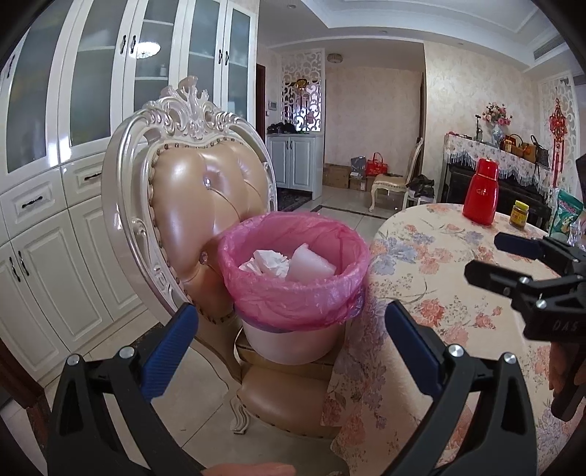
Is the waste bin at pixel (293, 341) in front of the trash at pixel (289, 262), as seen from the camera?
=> yep
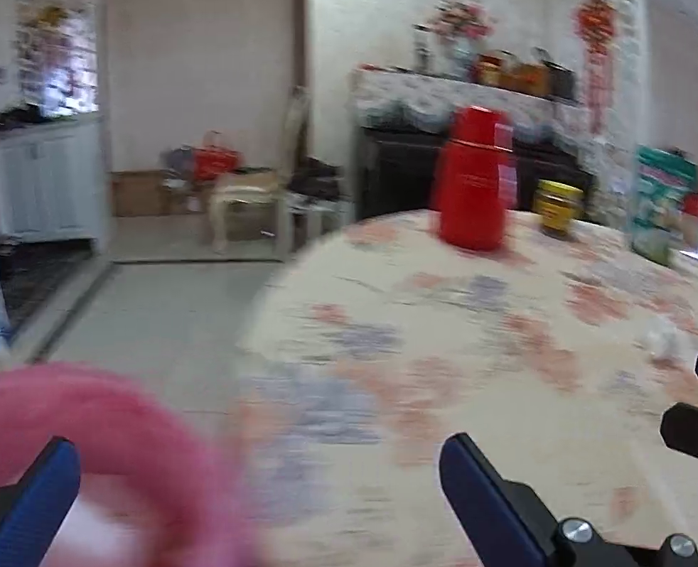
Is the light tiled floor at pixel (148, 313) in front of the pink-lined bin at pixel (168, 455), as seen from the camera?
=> nope
